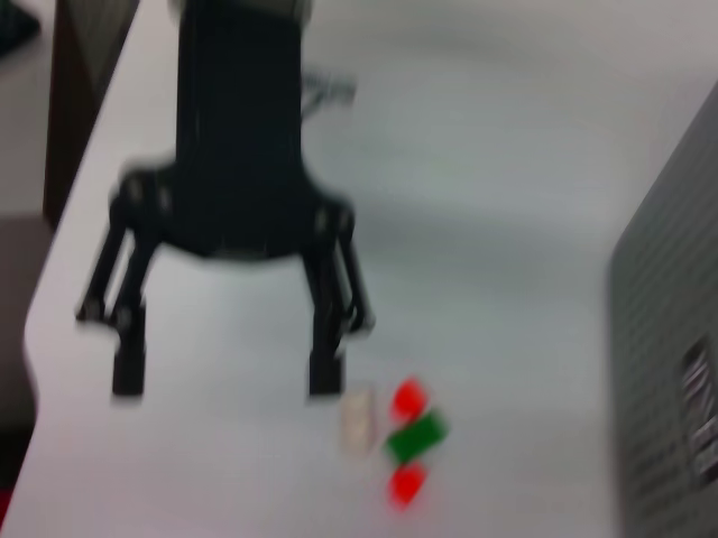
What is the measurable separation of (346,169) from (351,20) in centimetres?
15.4

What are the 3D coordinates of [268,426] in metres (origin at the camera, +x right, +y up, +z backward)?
(-0.055, -0.086, -0.381)

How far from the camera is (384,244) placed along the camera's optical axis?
1.474ft

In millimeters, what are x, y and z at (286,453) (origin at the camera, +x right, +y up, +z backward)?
(-44, -99, -375)

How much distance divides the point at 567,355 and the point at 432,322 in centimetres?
8.4

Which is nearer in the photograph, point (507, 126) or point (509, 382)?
point (509, 382)

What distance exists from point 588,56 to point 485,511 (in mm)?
378

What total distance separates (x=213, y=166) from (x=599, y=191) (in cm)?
32.4

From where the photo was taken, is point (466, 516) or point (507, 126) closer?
point (466, 516)

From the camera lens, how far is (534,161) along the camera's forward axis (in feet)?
1.628

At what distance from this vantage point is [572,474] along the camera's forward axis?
0.382m

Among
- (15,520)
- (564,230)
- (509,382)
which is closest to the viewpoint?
(15,520)

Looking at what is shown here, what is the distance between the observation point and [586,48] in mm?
562

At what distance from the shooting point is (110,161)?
1.533 ft

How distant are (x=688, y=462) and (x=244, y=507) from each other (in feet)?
0.707

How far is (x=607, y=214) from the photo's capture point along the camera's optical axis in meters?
0.477

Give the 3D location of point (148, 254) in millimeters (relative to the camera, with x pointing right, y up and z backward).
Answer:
(-81, 7, -253)

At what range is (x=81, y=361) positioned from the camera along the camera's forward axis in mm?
393

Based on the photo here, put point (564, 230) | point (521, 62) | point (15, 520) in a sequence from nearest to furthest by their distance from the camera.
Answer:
point (15, 520) < point (564, 230) < point (521, 62)

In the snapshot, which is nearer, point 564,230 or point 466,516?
point 466,516

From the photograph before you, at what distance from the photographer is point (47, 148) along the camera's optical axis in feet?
2.410

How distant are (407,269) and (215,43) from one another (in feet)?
0.692

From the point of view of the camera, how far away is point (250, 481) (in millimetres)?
366
